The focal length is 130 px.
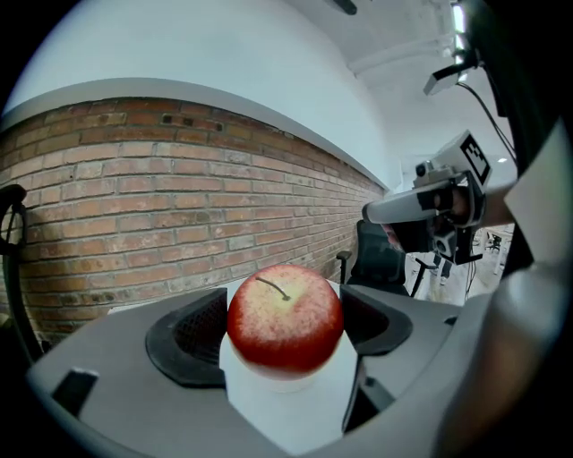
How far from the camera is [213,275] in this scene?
1.498 feet

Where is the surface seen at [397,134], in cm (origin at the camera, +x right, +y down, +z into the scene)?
(216.2, -180.1, 185.3)

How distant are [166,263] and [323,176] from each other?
932mm

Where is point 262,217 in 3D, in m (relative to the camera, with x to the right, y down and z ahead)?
(-0.101, -0.042, 0.581)

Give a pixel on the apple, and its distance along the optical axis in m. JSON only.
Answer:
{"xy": [285, 316], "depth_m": 0.074}

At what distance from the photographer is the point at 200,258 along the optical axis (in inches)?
16.68

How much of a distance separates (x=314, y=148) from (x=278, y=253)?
670mm

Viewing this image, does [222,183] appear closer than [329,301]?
No

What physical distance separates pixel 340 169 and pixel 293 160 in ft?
1.785

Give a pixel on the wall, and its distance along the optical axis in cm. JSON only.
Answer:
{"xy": [180, 180], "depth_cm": 35.5}

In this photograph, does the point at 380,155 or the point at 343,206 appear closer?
the point at 343,206

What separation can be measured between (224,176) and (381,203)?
0.490 m

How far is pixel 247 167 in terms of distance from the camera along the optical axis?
0.508 m

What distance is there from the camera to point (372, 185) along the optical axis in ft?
5.445

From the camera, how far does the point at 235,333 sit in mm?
70

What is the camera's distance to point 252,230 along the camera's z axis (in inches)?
21.71

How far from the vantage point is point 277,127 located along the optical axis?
523 millimetres

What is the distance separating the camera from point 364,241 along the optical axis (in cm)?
114.4

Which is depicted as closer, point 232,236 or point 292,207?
point 232,236
